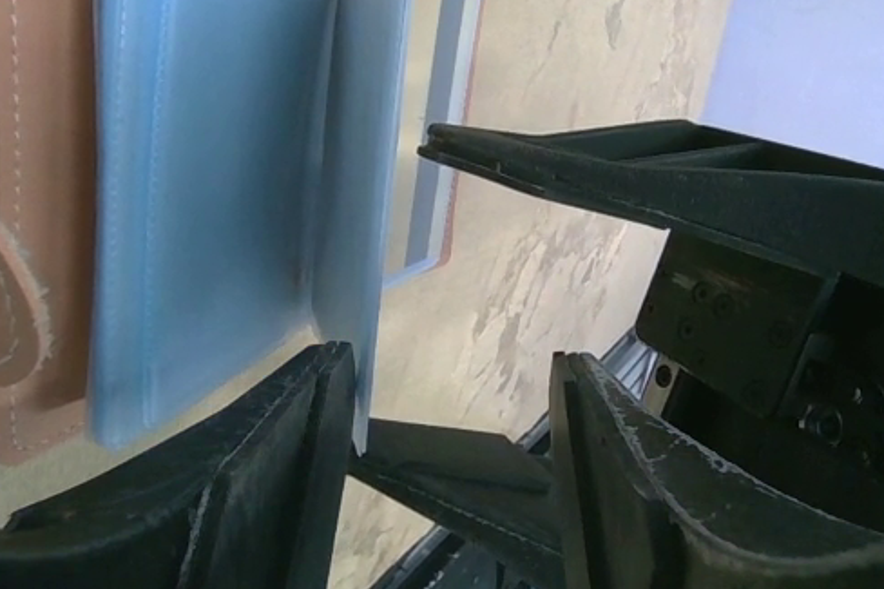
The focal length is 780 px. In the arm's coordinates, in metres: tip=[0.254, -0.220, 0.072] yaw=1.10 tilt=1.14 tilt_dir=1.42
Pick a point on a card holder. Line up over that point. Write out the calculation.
Card holder: at (252, 8)
Where the gripper would land: (242, 292)
Error right in the image ~ 0.011 m
Error up in the image ~ 0.058 m
Image right, in the arm's axes = (cos(yaw), sin(yaw)) = (cos(1.10), sin(1.10)) = (0.454, 0.891)
Image up, in the arm's axes = (-sin(yaw), cos(yaw)) = (-0.891, 0.454)
Move = error right * image right + error up * image up = 0.011 * (0.454, 0.891) + 0.058 * (-0.891, 0.454) = (-0.047, 0.036) m
Target = tip + move = (0.254, -0.220) + (-0.047, 0.036) = (0.207, -0.184) m
Length of the move = sqrt((-0.047)**2 + 0.036**2) = 0.059 m
Lined up to begin with (within 0.02 m)? 0.059 >= 0.02, so no
